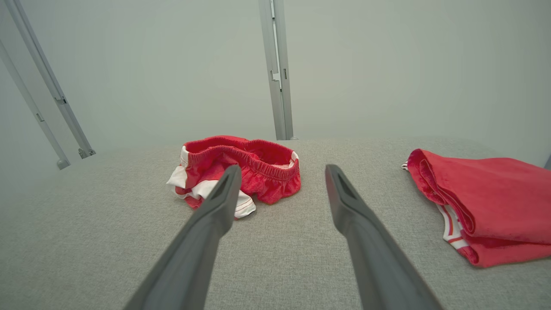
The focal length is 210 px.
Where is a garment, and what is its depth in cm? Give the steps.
Pixel: (196, 182)
Edges: (174, 170), (300, 185)
Size in pixels = √((300 − 174)² + (185 − 170)²) = 127 px
Actual size ≈ 19.2 cm
Distance from the camera = focal length × actual size ÷ size in pixels = 210 × 19.2 ÷ 127 = 31.7 cm
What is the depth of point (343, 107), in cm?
77.4
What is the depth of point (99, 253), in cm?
27.4
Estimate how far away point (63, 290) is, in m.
0.24
